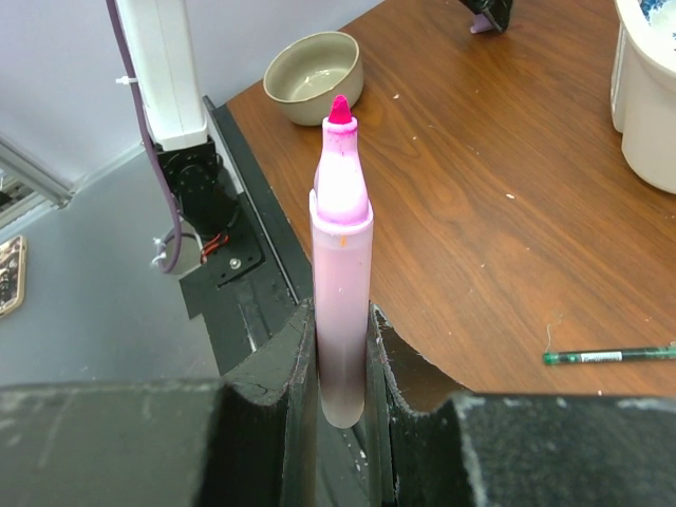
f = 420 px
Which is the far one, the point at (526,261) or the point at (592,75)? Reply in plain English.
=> Seen from the camera, of the point at (526,261) and the point at (592,75) the further one is the point at (592,75).
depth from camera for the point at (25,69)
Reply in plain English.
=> The point at (25,69) sits 58.8 centimetres from the camera.
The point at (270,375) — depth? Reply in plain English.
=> The camera sees the point at (270,375) at a depth of 8.2 centimetres.
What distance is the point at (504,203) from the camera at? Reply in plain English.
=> The point at (504,203) appears at a camera distance of 44.6 centimetres.
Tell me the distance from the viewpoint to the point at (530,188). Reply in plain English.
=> The depth of the point at (530,188) is 44.4 centimetres.
